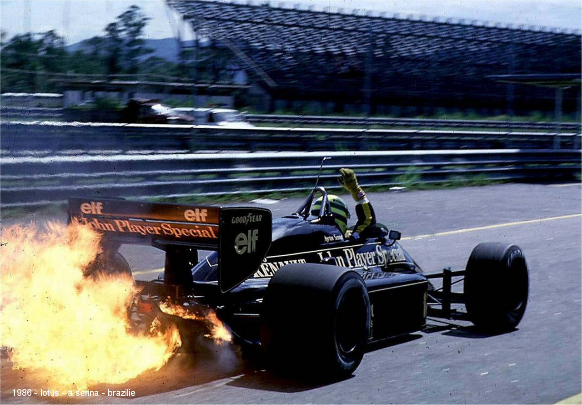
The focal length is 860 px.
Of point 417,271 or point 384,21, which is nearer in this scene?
point 417,271

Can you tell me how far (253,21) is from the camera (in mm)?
32500

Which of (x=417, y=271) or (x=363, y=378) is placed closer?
(x=363, y=378)

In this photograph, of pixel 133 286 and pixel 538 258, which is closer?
pixel 133 286

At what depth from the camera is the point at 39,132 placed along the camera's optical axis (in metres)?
12.2

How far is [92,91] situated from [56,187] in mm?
6254

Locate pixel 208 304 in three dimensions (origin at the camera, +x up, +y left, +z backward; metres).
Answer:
(-0.72, 0.59, -6.14)

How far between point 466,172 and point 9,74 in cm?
1007

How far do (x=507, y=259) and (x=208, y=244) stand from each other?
3.22 meters

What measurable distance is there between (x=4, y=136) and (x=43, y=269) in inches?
272

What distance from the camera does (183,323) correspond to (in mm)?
5797

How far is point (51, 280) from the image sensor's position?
5.74m

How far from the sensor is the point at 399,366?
635cm

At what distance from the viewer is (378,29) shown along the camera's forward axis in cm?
4003

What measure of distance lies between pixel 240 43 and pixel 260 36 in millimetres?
2151

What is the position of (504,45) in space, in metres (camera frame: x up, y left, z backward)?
(8.60, -11.69, -47.31)

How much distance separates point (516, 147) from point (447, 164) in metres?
12.8

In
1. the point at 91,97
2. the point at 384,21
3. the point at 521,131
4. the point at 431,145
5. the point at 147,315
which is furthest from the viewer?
the point at 521,131

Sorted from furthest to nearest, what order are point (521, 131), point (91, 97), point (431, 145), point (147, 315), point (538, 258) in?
1. point (521, 131)
2. point (431, 145)
3. point (91, 97)
4. point (538, 258)
5. point (147, 315)

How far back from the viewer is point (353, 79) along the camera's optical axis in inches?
1708

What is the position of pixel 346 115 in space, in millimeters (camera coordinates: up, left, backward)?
(4397, -2790, -43625)

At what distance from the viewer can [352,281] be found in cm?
580

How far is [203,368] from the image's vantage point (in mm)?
5875
